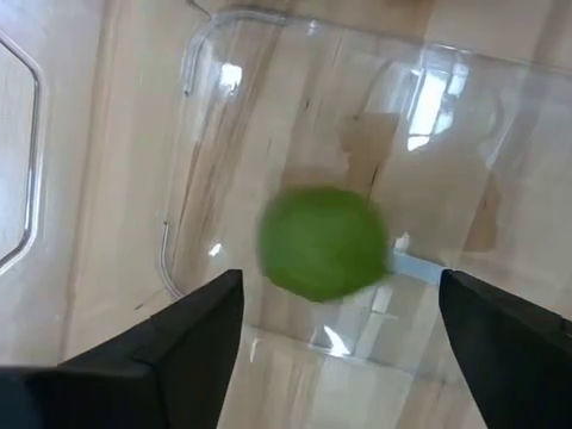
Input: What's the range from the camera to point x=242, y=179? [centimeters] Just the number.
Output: 18
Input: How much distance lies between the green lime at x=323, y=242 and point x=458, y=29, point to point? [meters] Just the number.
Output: 0.10
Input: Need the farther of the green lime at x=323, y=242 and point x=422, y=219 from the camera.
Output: point x=422, y=219
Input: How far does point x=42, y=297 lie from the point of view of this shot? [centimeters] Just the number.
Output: 22
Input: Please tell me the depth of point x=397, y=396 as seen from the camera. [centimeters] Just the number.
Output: 19
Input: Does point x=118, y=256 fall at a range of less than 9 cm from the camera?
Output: No
